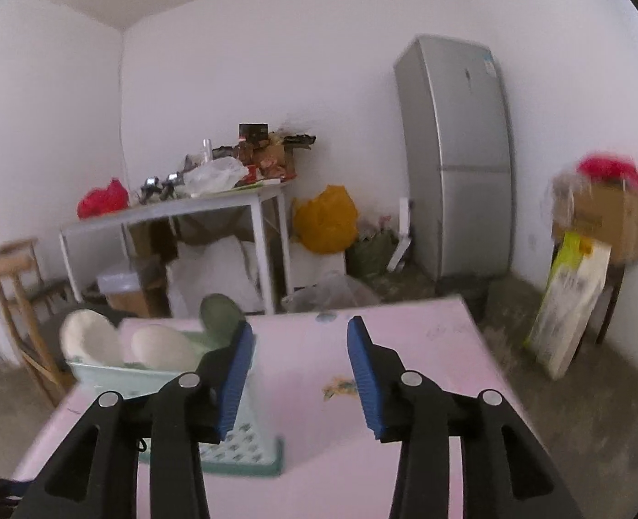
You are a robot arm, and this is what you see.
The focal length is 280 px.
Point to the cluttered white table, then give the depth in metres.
x=194, y=204, 0.90 m
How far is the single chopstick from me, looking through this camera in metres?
not visible
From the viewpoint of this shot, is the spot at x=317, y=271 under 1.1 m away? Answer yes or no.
no
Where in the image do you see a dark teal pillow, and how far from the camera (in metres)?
not found
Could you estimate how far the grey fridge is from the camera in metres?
1.46 m
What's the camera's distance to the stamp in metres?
can't see any stamp
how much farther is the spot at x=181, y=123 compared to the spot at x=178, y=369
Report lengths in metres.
1.75 m
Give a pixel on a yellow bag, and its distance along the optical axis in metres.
x=324, y=221, 1.69 m
